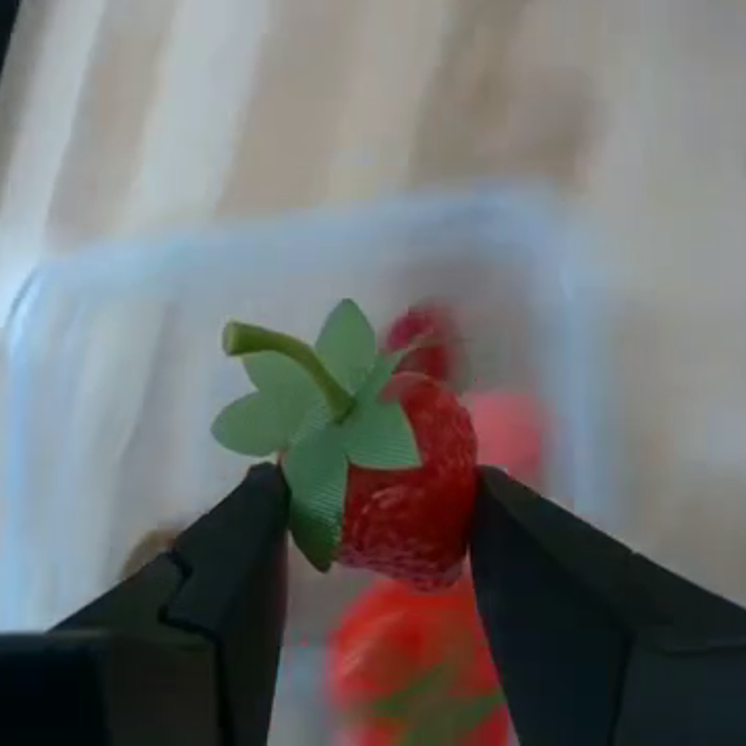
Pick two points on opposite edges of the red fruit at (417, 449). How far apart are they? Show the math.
True size ~ 3.1 cm
Opposite edges: (395, 576), (430, 380)
Size in pixels = sqrt((430 - 395)**2 + (576 - 380)**2) = 199 px
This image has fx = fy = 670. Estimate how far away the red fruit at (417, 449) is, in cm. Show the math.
Depth = focal length * true size / size in pixels = 670 * 3.1 / 199 = 10.4 cm
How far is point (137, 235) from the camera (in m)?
0.284
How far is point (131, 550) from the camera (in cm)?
26.7
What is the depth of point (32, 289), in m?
0.303
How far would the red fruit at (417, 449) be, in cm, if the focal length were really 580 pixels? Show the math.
Depth = focal length * true size / size in pixels = 580 * 3.1 / 199 = 9.0 cm
